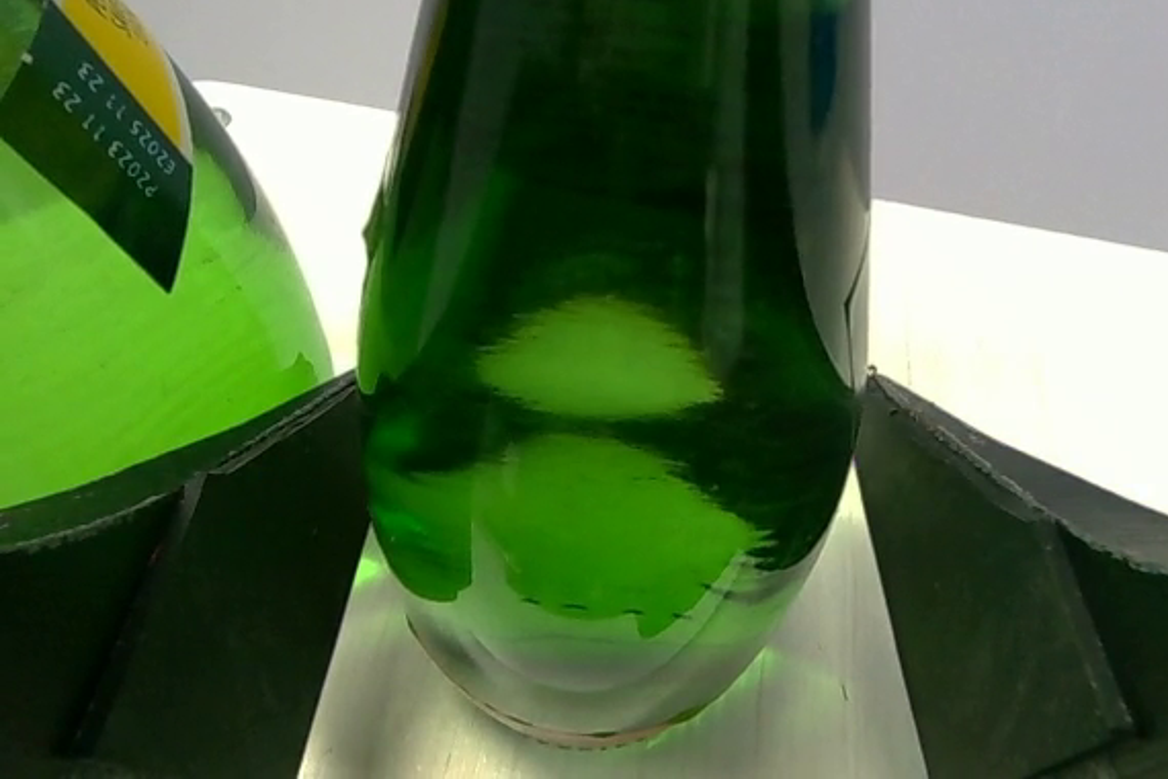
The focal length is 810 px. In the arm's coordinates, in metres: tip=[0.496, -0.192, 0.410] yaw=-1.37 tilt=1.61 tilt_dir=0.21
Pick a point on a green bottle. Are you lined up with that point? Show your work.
Green bottle: at (611, 322)
Spot straight below the gripper: (599, 498)
Offset right in the image ~ -0.006 m
Offset up in the image ~ -0.031 m (measured in the arm's xy plane; from this camera angle, the point appears above the landing spot)
Image right, in the arm's axes = (cos(yaw), sin(yaw)) = (cos(-1.37), sin(-1.37)) = (0.199, -0.980)
Image up, in the arm's axes = (-sin(yaw), cos(yaw)) = (0.980, 0.199)
Move = offset right * image right + offset up * image up = -0.006 * (0.199, -0.980) + (-0.031) * (0.980, 0.199) = (-0.032, 0.000) m
New position = tip + move = (0.496, -0.192) + (-0.032, 0.000) = (0.464, -0.192) m
Length of the move = sqrt((-0.032)**2 + 0.000**2) = 0.032 m
Lined up (within 0.02 m)? 0.032 >= 0.02, so no
